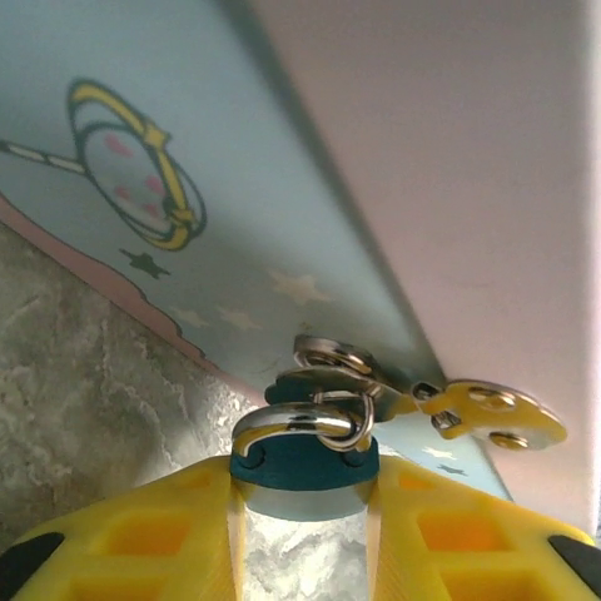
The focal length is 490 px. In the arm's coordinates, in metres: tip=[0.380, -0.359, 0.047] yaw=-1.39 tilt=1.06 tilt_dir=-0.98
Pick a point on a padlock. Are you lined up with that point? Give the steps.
Padlock: pixel (303, 462)
Going straight down, the gripper lands at: (303, 486)
Error right in the image ≈ -0.007 m
Error up in the image ≈ 0.008 m
Image right, in the arm's axes = (cos(yaw), sin(yaw)) = (cos(-1.39), sin(-1.39)) = (0.180, -0.984)
Image up, in the arm's axes = (-sin(yaw), cos(yaw)) = (0.984, 0.180)
Move = error right * image right + error up * image up = -0.007 * (0.180, -0.984) + 0.008 * (0.984, 0.180) = (0.007, 0.008) m
New position = tip + move = (0.380, -0.359) + (0.007, 0.008) = (0.387, -0.351) m
Length of the move = sqrt(0.007^2 + 0.008^2) = 0.011 m
Lined up (within 0.02 m)? 0.011 < 0.02, so yes
